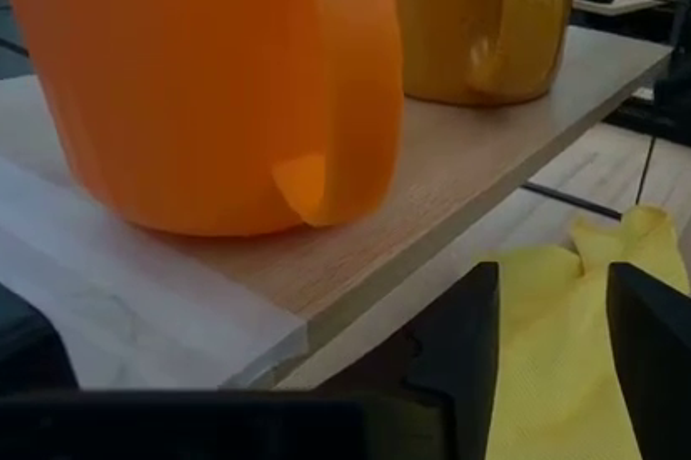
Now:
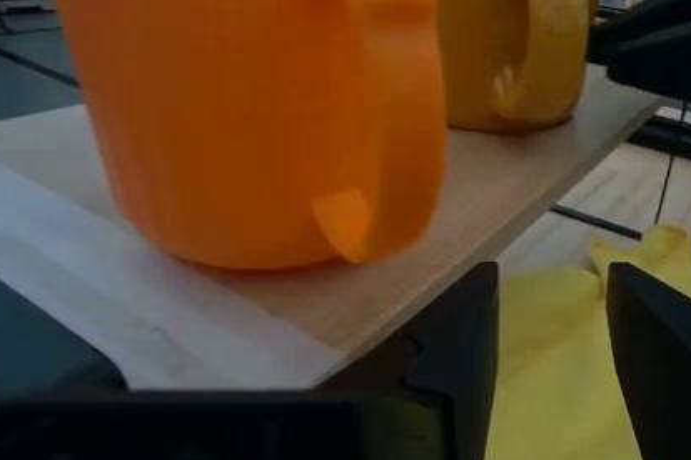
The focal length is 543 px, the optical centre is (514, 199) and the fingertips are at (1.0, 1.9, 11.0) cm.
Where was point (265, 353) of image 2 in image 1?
[226, 320]
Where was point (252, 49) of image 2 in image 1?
[205, 4]
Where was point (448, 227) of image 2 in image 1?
[417, 199]
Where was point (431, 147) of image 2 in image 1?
[388, 106]
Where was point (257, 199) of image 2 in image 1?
[215, 163]
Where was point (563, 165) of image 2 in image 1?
[537, 141]
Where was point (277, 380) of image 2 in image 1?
[238, 348]
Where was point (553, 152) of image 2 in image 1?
[527, 127]
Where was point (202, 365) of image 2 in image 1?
[159, 332]
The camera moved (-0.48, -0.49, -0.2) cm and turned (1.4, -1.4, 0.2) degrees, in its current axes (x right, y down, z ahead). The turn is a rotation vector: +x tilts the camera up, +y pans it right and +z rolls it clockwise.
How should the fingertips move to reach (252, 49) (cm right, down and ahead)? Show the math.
Same point in image 1: (205, 4)
Lens distortion: small
Without the rotation = (205, 4) rotated by (-1.4, 1.4, -0.2) degrees = (224, 22)
Disparity in x = 224 − 252 = -28 px
Pixels from centre = 224 − 514 = -290 px
Depth = (focal length × move right − pixels from centre × move ahead) ÷ disparity = (543 × (-0.48) − (-290) × (-0.2)) ÷ (-28) = (-260.64 − 58) ÷ (-28) = -318.64 ÷ (-28) = 11.4 cm
Right of the camera = (x − centre x) × depth ÷ focal length = (252 − 514) × 11.4 ÷ 543 = -5.5 cm
Down from the camera = (y − centre y) × depth ÷ focal length = (49 − 199) × 11.4 ÷ 543 = -3.1 cm
Offset = (right, down, depth) − fingertips = (-5.5, -3.1, 11.4) − (1.0, 1.9, 11.0) = (-6.5, -5.0, 0.4) cm
Is that point where the fingertips would close? no
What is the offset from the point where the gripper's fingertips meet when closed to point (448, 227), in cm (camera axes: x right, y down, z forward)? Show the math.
Same point in image 1: (417, 199)
Lens distortion: small
Without the rotation = (417, 199) rotated by (-1.4, 1.4, -0.2) degrees = (431, 213)
Disparity in x = 431 − 448 = -17 px
Pixels from centre = 431 − 514 = -83 px
Depth = (focal length × move right − pixels from centre × move ahead) ÷ disparity = (543 × (-0.48) − (-83) × (-0.2)) ÷ (-17) = (-260.64 − 16.6) ÷ (-17) = -277.24 ÷ (-17) = 16.3 cm
Right of the camera = (x − centre x) × depth ÷ focal length = (448 − 514) × 16.3 ÷ 543 = -2.0 cm
Down from the camera = (y − centre y) × depth ÷ focal length = (227 − 199) × 16.3 ÷ 543 = 0.8 cm
Offset = (right, down, depth) − fingertips = (-2.0, 0.8, 16.3) − (1.0, 1.9, 11.0) = (-3.0, -1.1, 5.3) cm
Is that point where the fingertips would close? no
